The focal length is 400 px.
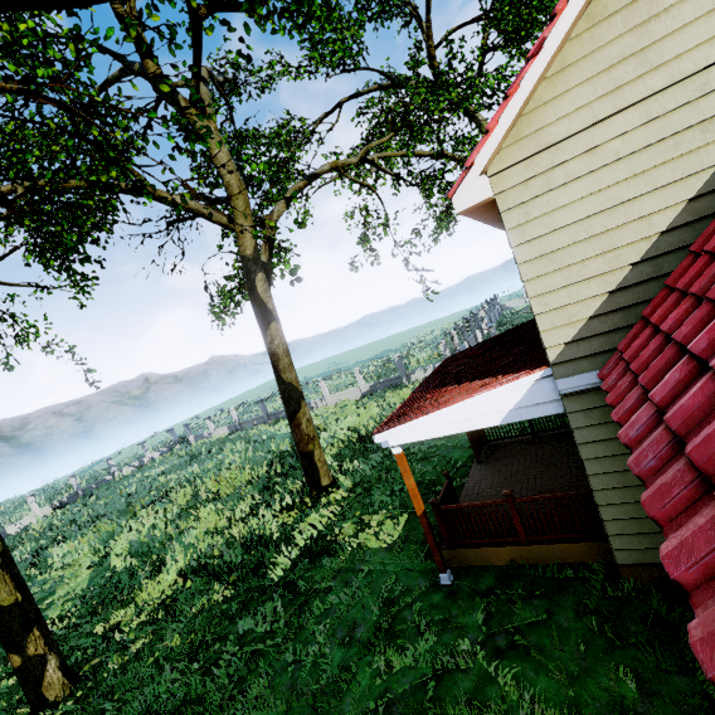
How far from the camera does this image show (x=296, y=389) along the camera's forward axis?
13.7m

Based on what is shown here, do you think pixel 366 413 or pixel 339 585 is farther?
pixel 366 413

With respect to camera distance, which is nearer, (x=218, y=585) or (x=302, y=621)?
(x=302, y=621)

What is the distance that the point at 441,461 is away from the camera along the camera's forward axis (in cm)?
1318

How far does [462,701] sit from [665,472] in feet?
14.5

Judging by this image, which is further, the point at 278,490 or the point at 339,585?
the point at 278,490

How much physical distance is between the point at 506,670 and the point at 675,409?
449cm

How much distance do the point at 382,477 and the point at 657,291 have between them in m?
10.2

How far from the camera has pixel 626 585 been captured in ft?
19.6

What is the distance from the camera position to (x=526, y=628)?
236 inches

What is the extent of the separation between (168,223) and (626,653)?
17.3m

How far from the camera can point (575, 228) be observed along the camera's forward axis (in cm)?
534

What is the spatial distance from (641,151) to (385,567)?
27.8ft

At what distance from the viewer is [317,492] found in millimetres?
13657

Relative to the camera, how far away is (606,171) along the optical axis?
5.07 meters

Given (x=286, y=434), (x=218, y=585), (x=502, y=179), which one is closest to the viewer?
(x=502, y=179)

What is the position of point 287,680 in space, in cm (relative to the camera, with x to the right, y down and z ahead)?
(-119, 547, 664)

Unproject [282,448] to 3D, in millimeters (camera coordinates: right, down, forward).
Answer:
(-4176, 5096, 22102)

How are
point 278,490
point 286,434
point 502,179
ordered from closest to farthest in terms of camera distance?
point 502,179 → point 278,490 → point 286,434

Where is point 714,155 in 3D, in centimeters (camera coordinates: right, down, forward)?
(398, -224, 463)

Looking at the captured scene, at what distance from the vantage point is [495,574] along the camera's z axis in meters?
7.31

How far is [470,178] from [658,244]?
2441mm

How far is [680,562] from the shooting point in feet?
6.78
